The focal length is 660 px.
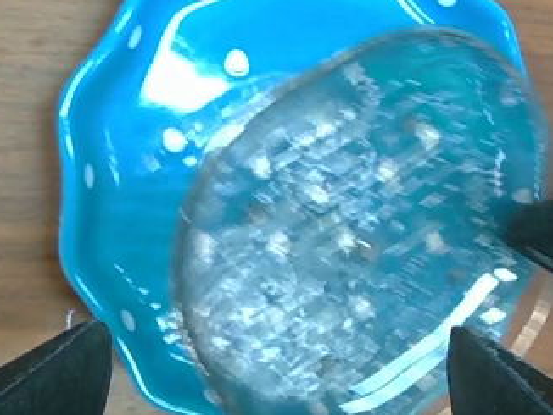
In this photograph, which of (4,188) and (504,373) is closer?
(504,373)

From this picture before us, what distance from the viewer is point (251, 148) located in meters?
0.193

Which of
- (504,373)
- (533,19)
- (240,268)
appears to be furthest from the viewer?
(533,19)

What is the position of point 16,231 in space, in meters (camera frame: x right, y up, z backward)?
(-0.085, -0.008, -0.222)

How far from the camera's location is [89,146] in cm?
21.1

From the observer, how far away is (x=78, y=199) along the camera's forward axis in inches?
8.04

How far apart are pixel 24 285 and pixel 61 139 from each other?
2.17 inches

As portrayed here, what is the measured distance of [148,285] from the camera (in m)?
0.226

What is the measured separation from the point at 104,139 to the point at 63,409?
11.4 cm

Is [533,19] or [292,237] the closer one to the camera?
[292,237]

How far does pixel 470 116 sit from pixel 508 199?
0.044 meters

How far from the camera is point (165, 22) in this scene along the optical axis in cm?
22.2

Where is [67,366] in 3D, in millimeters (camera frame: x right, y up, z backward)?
(-39, -30, -123)

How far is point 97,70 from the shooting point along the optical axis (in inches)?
8.09

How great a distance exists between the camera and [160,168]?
228 millimetres

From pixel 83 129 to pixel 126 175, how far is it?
0.022 m

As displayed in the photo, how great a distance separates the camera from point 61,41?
0.224m

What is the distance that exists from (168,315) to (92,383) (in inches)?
3.66

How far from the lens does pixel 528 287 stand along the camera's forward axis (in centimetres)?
28.2

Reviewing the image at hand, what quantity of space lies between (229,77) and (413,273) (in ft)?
0.313

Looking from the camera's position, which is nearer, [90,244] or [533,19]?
[90,244]

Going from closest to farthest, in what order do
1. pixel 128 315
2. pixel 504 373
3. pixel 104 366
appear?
pixel 504 373 → pixel 104 366 → pixel 128 315

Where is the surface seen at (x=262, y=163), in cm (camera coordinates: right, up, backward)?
(-0.4, 1.3, -19.4)
